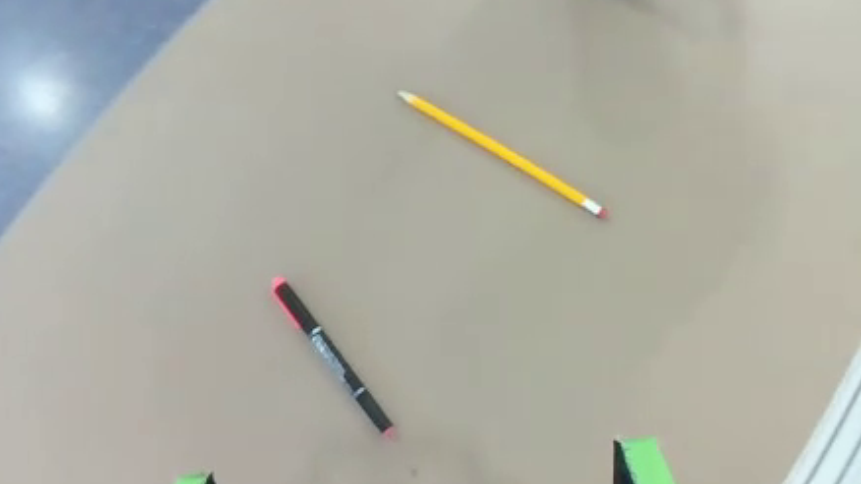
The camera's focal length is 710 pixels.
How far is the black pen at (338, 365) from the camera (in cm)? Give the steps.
Real span ≈ 14.0 cm
Edge pixels: (273, 280), (393, 438)
Span in pixels = sqrt((393 - 273)^2 + (438 - 280)^2) = 198 px
Depth = focal length * real span / span in pixels = 710 * 14.0 / 198 = 50.2 cm
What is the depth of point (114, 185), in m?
0.540
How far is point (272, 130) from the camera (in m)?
0.542
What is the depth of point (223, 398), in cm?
49.5
